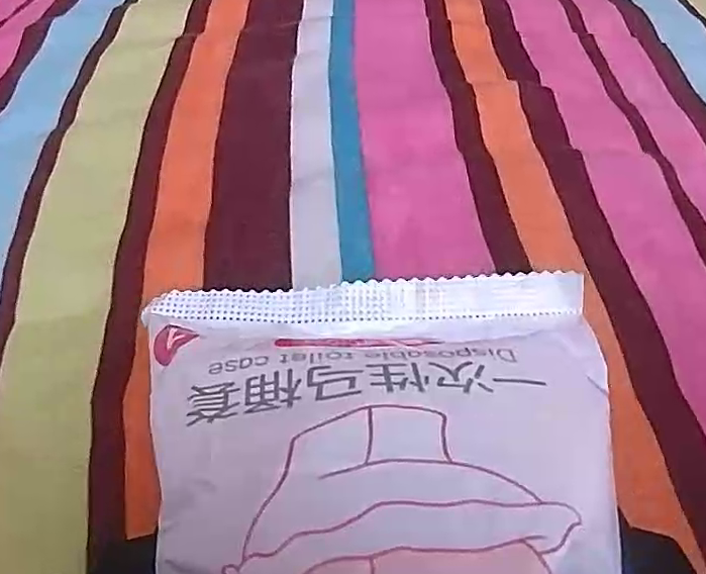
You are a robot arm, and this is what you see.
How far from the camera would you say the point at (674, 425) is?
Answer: I'd estimate 12.5 centimeters.
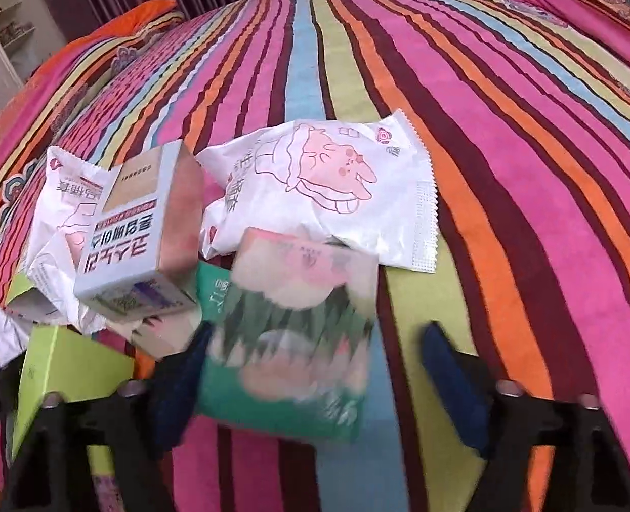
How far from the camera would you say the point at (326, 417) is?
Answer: I'd estimate 8.6 centimeters.
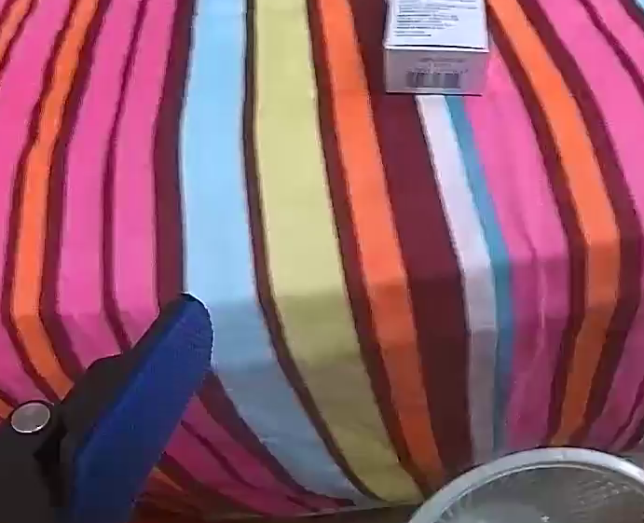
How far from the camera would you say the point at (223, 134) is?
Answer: I'd estimate 27.4 centimeters.
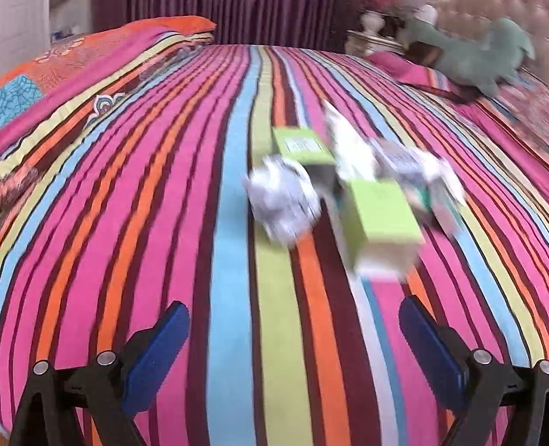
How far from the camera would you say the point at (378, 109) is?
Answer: I'd estimate 55.8 centimeters.
